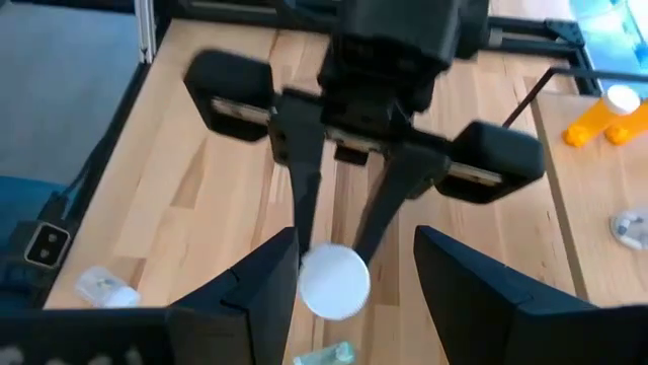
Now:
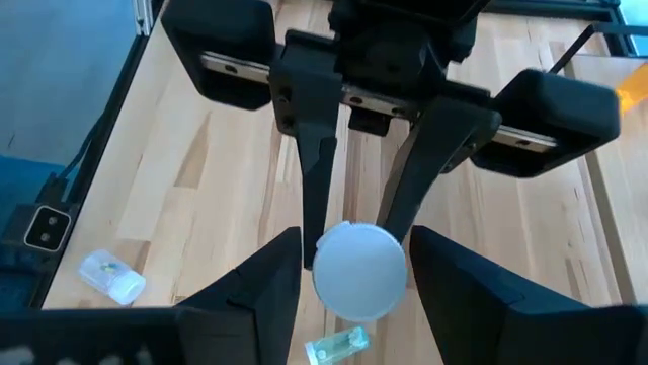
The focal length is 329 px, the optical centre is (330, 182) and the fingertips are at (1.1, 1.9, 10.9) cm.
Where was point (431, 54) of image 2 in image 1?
[398, 108]
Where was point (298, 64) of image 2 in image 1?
[292, 116]
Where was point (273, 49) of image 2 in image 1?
[272, 97]
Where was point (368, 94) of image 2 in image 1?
[349, 135]
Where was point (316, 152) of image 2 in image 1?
[304, 185]
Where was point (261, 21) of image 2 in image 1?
[262, 78]
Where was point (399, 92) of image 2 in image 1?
[373, 135]
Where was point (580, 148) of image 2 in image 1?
[518, 183]
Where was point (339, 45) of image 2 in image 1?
[325, 99]
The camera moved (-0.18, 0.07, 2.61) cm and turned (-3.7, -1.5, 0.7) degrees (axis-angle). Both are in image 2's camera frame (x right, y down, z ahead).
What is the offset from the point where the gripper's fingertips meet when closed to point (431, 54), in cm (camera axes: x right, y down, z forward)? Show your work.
Same point in image 1: (398, 108)
Lens distortion: small, but the shift is too small to rely on once the turn is undone
Estimated depth ≈ 13.3 cm
Right of the camera = (x - centre x) · depth / focal length = (431 - 330) · 13.3 / 329 = 4.1 cm
Down from the camera = (y - centre y) · depth / focal length = (54 - 182) · 13.3 / 329 = -5.2 cm
From the fingertips = (right, down, depth) - fingertips = (4.1, -5.2, 13.3) - (1.1, 1.9, 10.9) = (3.0, -7.1, 2.4) cm
Between the fingers? no
